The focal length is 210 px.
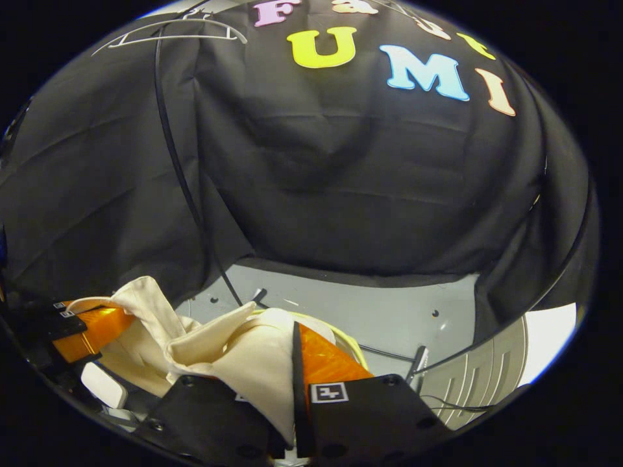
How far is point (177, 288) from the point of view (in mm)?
890

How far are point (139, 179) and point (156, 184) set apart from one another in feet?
0.294

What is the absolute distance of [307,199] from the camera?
0.826 metres

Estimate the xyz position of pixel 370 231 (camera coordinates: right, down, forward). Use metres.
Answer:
(0.255, -0.009, 0.864)

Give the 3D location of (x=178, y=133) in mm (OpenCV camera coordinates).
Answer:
(-565, -512, 674)

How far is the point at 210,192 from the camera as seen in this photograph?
825 mm

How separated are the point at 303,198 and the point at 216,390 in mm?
806

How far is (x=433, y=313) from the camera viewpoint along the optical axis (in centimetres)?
79.3

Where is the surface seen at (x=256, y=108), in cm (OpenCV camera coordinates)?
(-20.2, -57.3, 67.2)

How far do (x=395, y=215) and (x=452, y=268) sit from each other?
52.9 cm

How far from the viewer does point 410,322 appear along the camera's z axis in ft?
2.557

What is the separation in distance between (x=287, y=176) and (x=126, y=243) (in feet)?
2.582

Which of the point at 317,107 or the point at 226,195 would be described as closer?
the point at 317,107

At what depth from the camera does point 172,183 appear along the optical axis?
748mm

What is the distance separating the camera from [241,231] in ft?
3.193

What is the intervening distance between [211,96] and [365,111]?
65.6 centimetres

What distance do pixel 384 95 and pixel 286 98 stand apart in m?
0.379

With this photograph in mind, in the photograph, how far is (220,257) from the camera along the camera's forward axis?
94.8 centimetres

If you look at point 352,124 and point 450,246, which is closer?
point 352,124

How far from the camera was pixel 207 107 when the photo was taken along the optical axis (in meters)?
0.672
